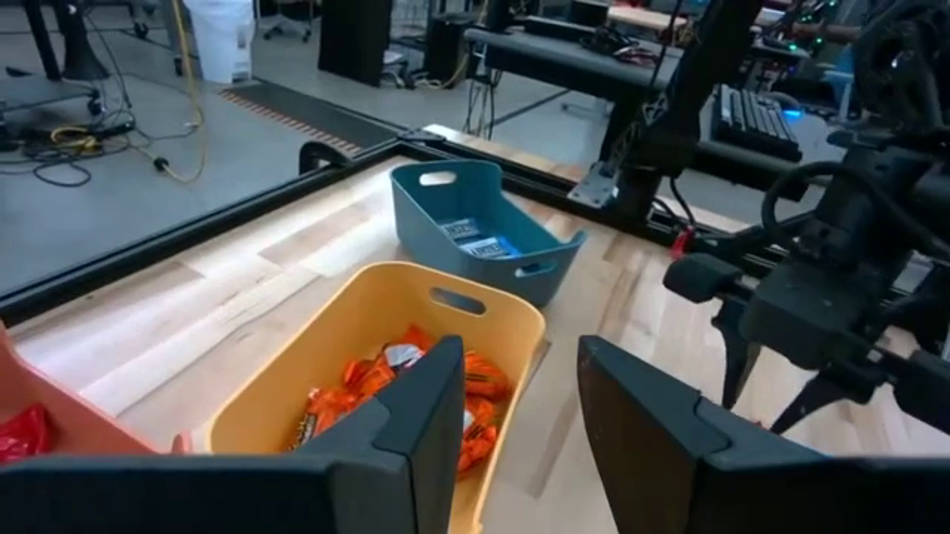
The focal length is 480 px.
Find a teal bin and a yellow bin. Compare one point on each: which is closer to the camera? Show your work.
Teal bin: pixel (466, 230), depth ≈ 57.9 cm
Yellow bin: pixel (391, 297), depth ≈ 38.0 cm
Comparison: 38.0 < 57.9
Answer: yellow bin
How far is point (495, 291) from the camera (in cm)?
36.2
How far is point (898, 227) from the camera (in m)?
0.259
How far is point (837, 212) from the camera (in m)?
0.287
